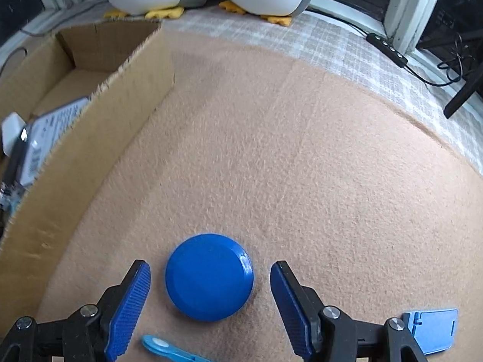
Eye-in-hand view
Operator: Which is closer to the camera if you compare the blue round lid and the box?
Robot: blue round lid
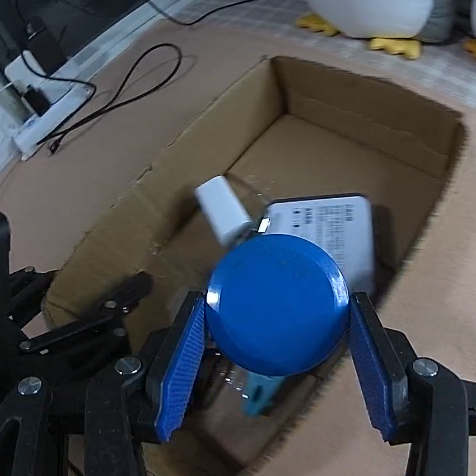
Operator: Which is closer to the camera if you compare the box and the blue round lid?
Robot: blue round lid
